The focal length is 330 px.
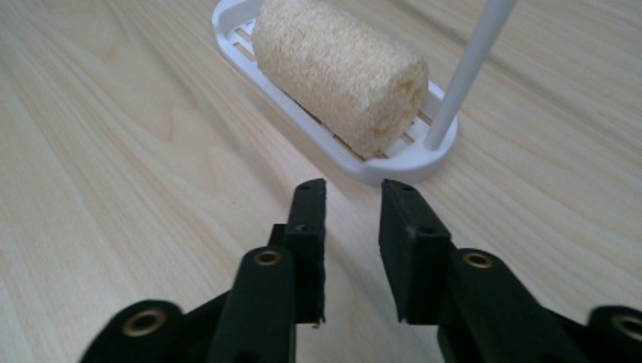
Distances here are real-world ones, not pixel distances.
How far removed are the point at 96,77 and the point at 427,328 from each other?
224 millimetres

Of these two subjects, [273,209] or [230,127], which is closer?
[273,209]

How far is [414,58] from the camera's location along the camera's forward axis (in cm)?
13.4

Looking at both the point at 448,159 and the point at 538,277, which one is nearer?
the point at 538,277

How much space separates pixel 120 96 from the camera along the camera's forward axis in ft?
0.619

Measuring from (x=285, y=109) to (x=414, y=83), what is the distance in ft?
0.232

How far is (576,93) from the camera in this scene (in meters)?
0.192

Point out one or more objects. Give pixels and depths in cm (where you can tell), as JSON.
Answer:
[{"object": "tall white wire handle", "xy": [471, 68]}, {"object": "white slotted tray", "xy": [394, 168], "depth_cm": 14.8}, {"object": "loofah sponge", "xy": [338, 71], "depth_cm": 13.8}]

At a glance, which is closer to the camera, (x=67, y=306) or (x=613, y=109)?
(x=67, y=306)

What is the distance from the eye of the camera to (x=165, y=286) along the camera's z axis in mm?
137

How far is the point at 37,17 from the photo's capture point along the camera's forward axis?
0.732 feet

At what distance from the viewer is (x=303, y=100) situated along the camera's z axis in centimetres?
15.7

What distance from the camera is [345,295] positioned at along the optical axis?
0.136 m

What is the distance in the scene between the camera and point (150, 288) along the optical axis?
0.450 feet

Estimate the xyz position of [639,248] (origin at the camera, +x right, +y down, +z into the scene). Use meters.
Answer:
(0.143, 0.030, 0.146)

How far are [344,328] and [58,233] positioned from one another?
0.134 m

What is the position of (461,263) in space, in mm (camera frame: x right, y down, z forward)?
(29, 17, 68)

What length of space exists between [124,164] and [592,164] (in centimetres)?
24.0
